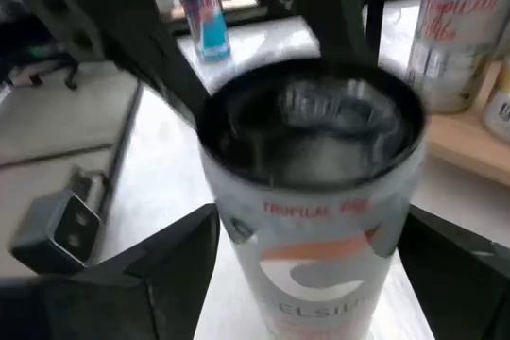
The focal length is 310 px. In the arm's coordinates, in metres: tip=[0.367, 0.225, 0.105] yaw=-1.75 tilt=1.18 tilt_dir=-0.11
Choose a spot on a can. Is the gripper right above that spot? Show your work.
Can: pixel (314, 189)
Going straight down, the gripper lands at: (327, 323)
Offset right in the image ≈ 0.004 m
Offset up in the image ≈ -0.025 m (as if seen from straight overhead; perspective puts the point's pixel above the landing spot)
Image right, in the arm's axes = (cos(yaw), sin(yaw)) = (cos(-1.75), sin(-1.75)) = (-0.178, -0.984)
Image up, in the arm's axes = (-sin(yaw), cos(yaw)) = (0.984, -0.178)
Move = offset right · image right + offset up · image up = 0.004 · (-0.178, -0.984) + (-0.025) · (0.984, -0.178) = (-0.025, 0.001) m
Goal = tip + move = (0.367, 0.225) + (-0.025, 0.001) = (0.342, 0.226) m
Distance to move = √((-0.025)² + 0.001²) = 0.025 m
Lined up (within 0.02 m)? 0.025 ≥ 0.02, so no
